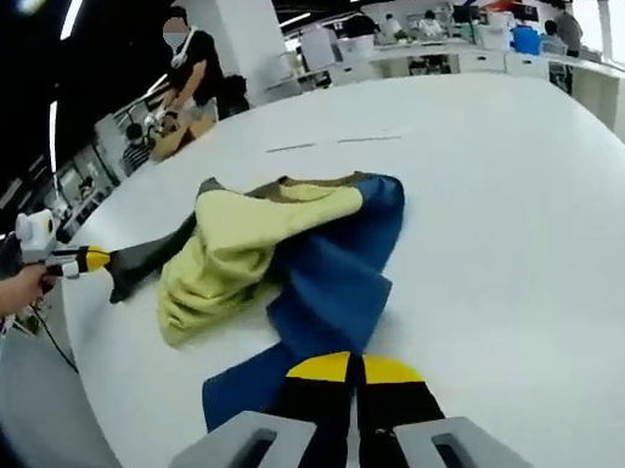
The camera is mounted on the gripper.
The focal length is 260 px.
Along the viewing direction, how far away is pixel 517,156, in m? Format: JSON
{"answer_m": 0.250}

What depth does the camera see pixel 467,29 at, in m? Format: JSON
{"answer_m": 3.278}

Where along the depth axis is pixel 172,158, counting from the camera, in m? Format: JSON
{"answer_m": 1.037}

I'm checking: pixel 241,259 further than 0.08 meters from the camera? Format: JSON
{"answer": true}

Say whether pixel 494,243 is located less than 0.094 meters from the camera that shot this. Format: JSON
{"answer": false}

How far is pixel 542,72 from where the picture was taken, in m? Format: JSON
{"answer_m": 1.105}

